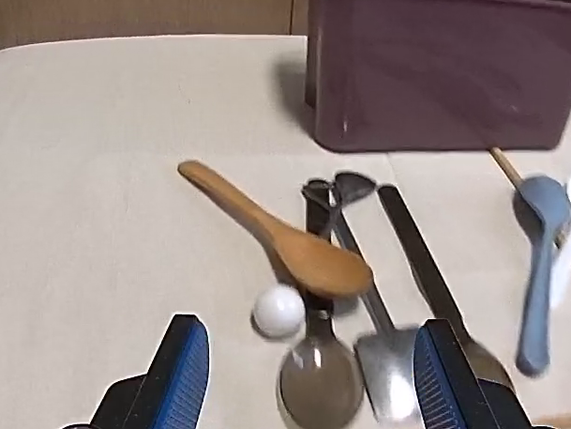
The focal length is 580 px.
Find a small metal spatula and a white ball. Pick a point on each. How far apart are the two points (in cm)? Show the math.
Small metal spatula: at (386, 376), depth ~ 22.6 cm
White ball: at (278, 313), depth ~ 23.6 cm
Gap in the image plane ~ 5.1 cm
Depth gap = 23.6 - 22.6 = 1.0 cm
Total distance = sqrt(gap in the image plane**2 + depth gap**2) = sqrt(5.1**2 + 1.0**2) = 5.2 cm
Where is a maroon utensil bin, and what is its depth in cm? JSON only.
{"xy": [447, 70], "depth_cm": 32.8}
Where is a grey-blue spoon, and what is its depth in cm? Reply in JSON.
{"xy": [536, 268], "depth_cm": 27.7}
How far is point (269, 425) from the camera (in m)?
0.205
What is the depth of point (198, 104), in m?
0.390
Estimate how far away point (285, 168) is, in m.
0.340
